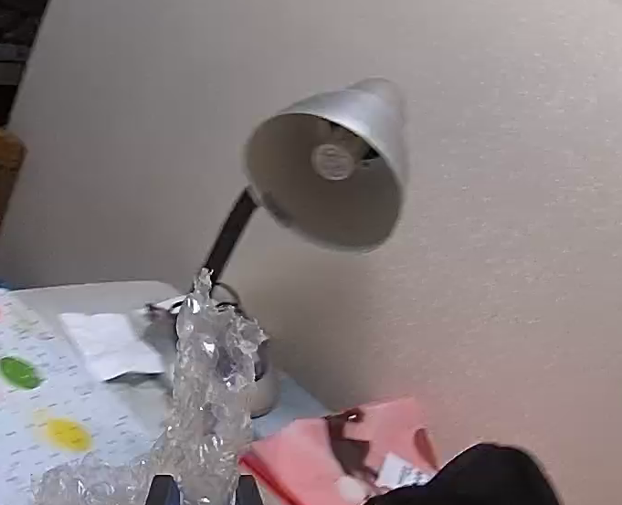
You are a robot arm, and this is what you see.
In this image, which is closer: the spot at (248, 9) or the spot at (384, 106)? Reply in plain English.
It's the spot at (384, 106).

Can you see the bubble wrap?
yes

